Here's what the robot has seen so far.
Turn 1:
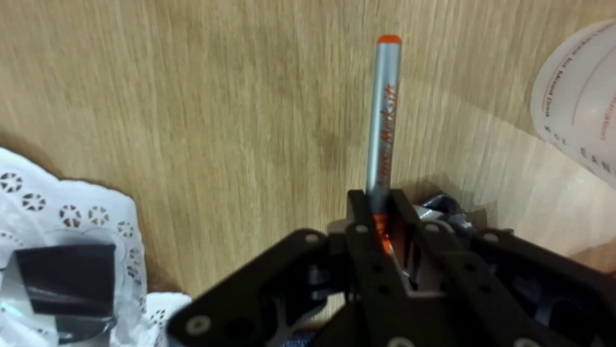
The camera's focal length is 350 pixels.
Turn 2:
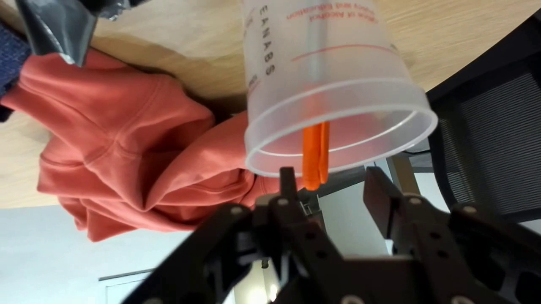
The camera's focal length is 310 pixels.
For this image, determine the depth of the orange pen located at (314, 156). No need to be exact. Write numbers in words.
one hundred sixty-three millimetres
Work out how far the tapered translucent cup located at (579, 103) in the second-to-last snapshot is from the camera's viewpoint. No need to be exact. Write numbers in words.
one hundred forty-six millimetres
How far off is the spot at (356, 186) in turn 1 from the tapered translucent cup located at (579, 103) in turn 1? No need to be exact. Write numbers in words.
one hundred six millimetres
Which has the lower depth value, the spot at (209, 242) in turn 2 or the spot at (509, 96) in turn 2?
the spot at (209, 242) in turn 2
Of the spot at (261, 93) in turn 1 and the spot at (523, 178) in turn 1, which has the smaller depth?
the spot at (261, 93) in turn 1
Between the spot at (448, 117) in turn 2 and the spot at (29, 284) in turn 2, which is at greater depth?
the spot at (29, 284) in turn 2
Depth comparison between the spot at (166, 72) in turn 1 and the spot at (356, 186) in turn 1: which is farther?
the spot at (356, 186) in turn 1
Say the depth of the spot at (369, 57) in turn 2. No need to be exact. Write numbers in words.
one hundred thirty-two millimetres
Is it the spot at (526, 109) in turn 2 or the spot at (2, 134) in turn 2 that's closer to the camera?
the spot at (2, 134) in turn 2
